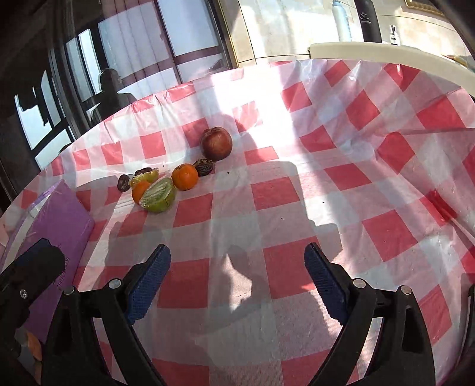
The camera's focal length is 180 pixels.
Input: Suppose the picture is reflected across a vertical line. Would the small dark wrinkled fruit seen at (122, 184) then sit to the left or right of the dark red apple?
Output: right
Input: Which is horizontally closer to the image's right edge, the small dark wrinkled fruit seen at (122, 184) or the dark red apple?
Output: the dark red apple
